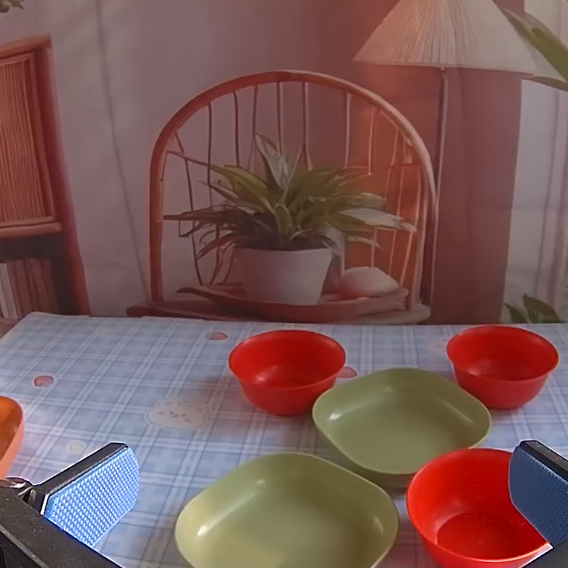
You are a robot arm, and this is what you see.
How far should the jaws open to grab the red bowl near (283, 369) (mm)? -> 107 mm
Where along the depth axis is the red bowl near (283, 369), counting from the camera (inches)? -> 24 in
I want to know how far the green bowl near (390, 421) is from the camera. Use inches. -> 21 in
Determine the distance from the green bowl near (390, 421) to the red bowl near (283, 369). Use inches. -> 5 in
